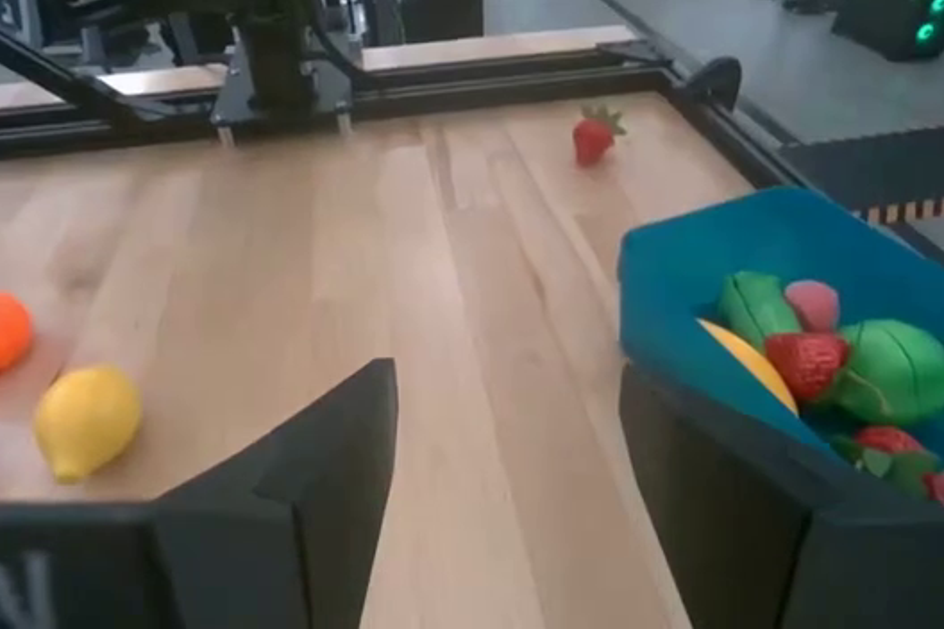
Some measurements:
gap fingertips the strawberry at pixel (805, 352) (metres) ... 0.213
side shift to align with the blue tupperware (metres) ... 0.178 to the right
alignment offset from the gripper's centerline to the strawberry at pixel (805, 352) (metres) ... 0.147 to the right, then 0.057 down
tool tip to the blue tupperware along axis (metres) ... 0.233
